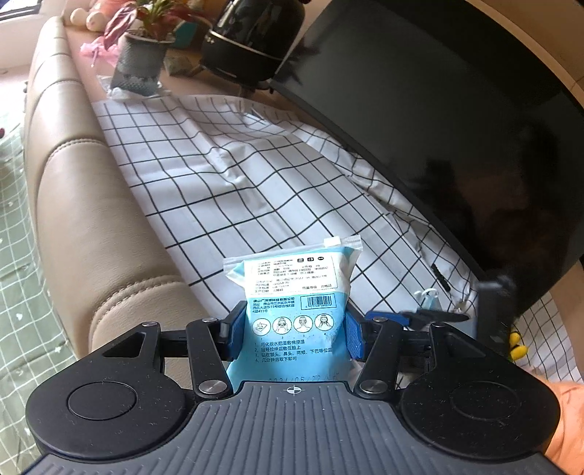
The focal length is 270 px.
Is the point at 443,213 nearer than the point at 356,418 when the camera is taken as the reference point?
No

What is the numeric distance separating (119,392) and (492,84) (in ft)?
1.844

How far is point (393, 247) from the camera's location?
1.311ft

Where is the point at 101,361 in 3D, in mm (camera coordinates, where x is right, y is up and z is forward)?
(-56, -34, 62)

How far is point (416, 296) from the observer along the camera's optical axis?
361mm

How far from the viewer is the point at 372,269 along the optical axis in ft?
1.175

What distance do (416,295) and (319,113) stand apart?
0.377 m

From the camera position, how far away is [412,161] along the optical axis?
1.431 feet

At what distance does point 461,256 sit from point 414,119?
260mm

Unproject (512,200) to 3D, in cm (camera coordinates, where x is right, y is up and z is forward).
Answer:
(37.8, 8.2, 35.3)

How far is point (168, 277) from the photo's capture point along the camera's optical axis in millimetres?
191

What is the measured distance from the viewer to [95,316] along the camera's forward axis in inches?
5.95

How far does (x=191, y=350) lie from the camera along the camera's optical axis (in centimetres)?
7.9

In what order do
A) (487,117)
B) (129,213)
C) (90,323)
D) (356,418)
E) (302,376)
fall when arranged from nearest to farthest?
1. (356,418)
2. (302,376)
3. (90,323)
4. (129,213)
5. (487,117)

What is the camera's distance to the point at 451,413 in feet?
0.153

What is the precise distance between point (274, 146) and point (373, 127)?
0.187 meters

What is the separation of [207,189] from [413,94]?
0.379m

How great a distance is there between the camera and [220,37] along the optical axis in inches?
18.34

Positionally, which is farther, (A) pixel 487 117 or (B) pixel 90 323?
(A) pixel 487 117

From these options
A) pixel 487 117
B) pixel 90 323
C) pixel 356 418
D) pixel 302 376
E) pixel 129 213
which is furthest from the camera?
pixel 487 117

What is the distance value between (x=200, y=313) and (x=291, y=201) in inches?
8.95

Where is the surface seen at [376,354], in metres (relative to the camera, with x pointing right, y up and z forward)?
(0.026, -0.033, 0.077)
